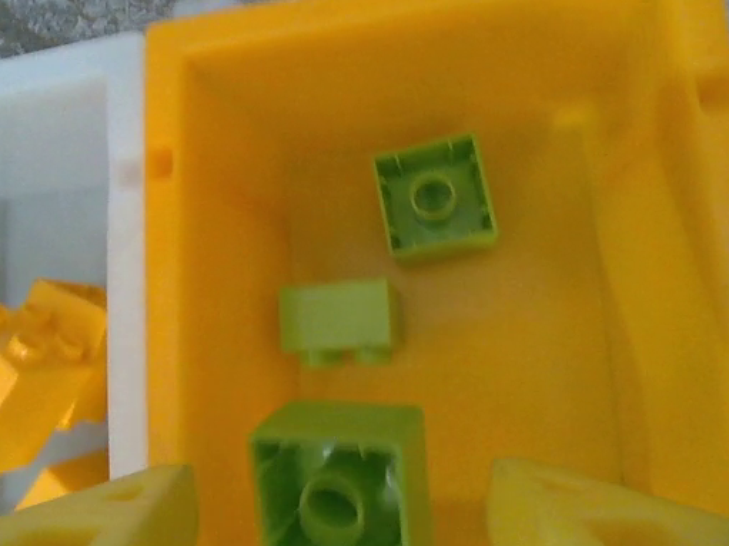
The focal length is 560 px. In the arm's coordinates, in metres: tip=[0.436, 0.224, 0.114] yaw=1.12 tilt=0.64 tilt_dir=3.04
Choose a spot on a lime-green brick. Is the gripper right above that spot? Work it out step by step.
Lime-green brick: at (337, 499)
Spot straight below the gripper: (376, 458)
Gap right in the picture ≈ -0.009 m
Gap up in the picture ≈ -0.009 m
Picture right, in the arm's axes = (cos(yaw), sin(yaw)) = (cos(1.12), sin(1.12)) = (0.436, 0.900)
Picture up, in the arm's axes = (-sin(yaw), cos(yaw)) = (-0.900, 0.436)
Move = gap right × picture right + gap up × picture up = -0.009 × (0.436, 0.900) + (-0.009) × (-0.900, 0.436) = (0.004, -0.012) m
Target = tip + move = (0.436, 0.224) + (0.004, -0.012) = (0.440, 0.212) m
Length of the move = √(0.004² + (-0.012)²) = 0.013 m
Lined up (within 0.02 m)? 0.013 < 0.02, so yes
